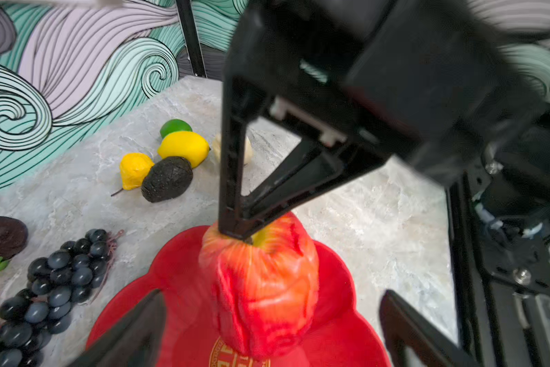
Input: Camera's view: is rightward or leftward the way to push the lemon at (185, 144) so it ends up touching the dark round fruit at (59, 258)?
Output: Leftward
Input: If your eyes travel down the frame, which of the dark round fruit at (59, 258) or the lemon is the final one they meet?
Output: The dark round fruit
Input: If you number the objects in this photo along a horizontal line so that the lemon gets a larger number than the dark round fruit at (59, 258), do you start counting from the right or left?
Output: Left
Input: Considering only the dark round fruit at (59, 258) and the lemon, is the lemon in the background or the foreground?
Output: The background
